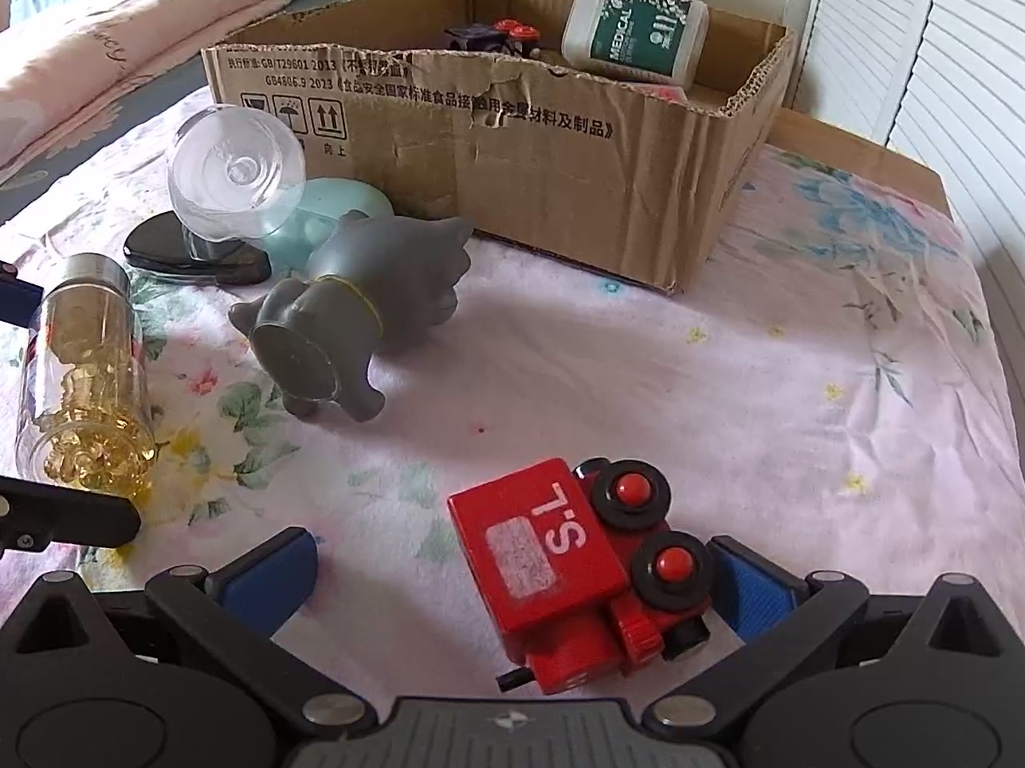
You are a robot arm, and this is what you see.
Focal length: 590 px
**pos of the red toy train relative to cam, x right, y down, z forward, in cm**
[1.5, 3.6, 12.0]

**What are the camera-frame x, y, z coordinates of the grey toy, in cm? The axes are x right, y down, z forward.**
[-3.7, -3.5, 16.8]

